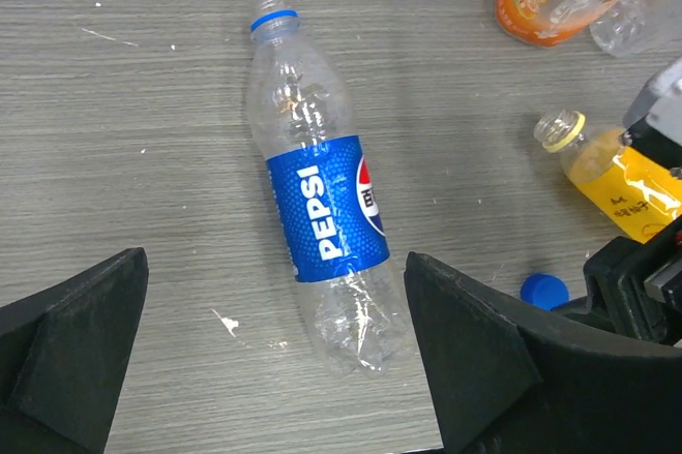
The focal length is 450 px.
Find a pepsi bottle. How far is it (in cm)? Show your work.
Pixel: (299, 107)
Edge pixels: (275, 197), (368, 172)
Apparent span = √((368 - 275)² + (197 - 172)²) = 96 px
Actual span ≈ 5.6 cm
Depth = focal length · actual span / apparent span = 450 · 5.6 / 96 = 26.2 cm
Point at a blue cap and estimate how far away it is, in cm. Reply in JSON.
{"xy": [542, 289], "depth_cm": 31.3}
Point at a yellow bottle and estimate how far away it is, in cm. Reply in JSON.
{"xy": [634, 190], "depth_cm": 28.5}
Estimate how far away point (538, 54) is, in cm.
33.3
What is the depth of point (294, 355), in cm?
30.0
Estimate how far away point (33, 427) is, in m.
0.083
